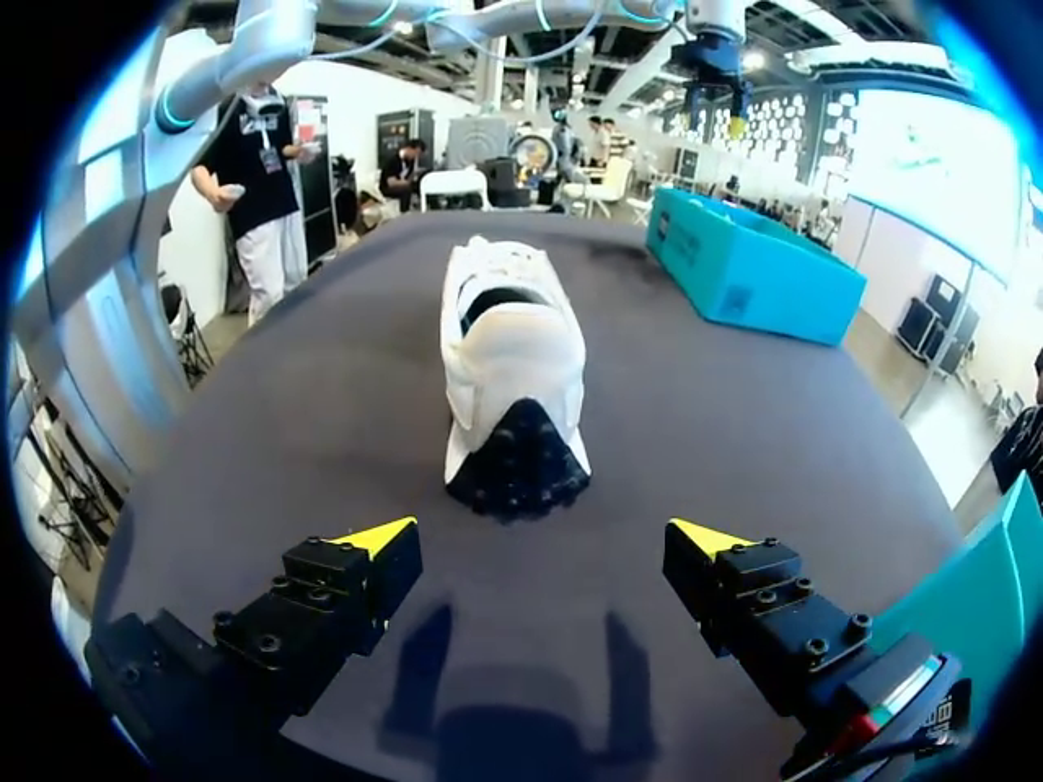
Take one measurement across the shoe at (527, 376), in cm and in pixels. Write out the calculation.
Real size ≈ 6.9 cm
Edge pixels: (446, 379), (584, 375)
Size in pixels = √((584 − 446)² + (379 − 375)²) = 138 px
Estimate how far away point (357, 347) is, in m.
0.322
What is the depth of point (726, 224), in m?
0.350
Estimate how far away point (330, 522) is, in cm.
18.1
